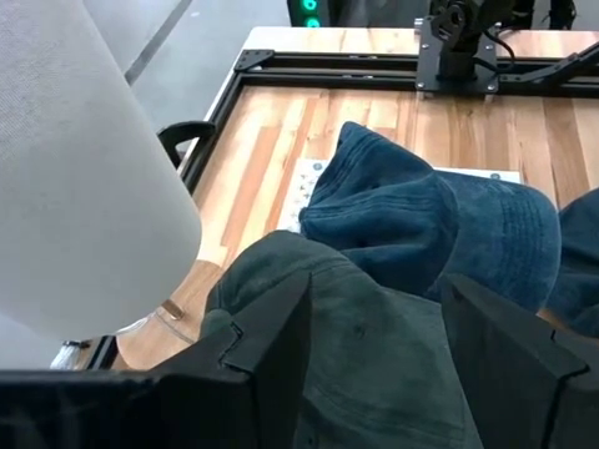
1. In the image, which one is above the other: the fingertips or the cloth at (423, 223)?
In the image, the cloth at (423, 223) is above the fingertips.
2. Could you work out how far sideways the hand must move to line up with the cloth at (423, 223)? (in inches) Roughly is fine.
It comes to 2 in to the right.
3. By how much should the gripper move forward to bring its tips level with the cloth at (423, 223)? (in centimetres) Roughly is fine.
About 18 cm.
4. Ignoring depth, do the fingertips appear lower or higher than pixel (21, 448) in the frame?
The fingertips are higher in the frame.
